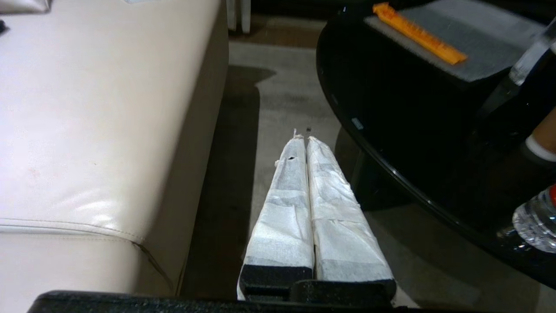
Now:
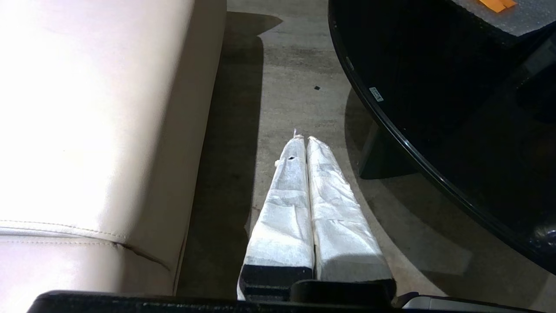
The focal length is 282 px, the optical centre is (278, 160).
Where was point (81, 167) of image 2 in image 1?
[107, 178]
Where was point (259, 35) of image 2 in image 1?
[256, 85]
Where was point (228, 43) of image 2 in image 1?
[227, 91]
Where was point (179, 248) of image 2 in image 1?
[180, 268]
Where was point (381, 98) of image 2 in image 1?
[362, 126]
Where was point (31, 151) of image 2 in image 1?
[65, 164]
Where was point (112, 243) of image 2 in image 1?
[131, 242]
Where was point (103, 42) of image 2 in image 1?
[129, 81]
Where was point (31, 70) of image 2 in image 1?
[68, 101]
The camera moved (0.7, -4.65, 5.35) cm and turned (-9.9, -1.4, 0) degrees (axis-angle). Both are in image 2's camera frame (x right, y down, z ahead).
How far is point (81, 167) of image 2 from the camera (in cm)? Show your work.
Same point in image 1: (107, 178)
Lens distortion: small
Corrected for the turn = (107, 178) rotated by (9.9, 1.4, 0) degrees = (116, 129)
Parallax in y = 129 - 167 = -38 px
Pixels from centre = 129 - 160 = -31 px
Depth = (focal length · move down - pixels from centre · move ahead) / parallax = (282 · (-4.65) - (-31) · 5.35) / (-38) = (-1311.3 - (-165.85)) / (-38) = -1145.45 / (-38) = 30.1 cm
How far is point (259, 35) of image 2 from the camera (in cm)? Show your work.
Same point in image 1: (256, 85)
Lens distortion: small
Corrected for the turn = (256, 85) rotated by (9.9, 1.4, 0) degrees = (262, 30)
Parallax in y = 30 - 35 = -5 px, too small to triangulate
Depth by eye ≈ 108.3 cm
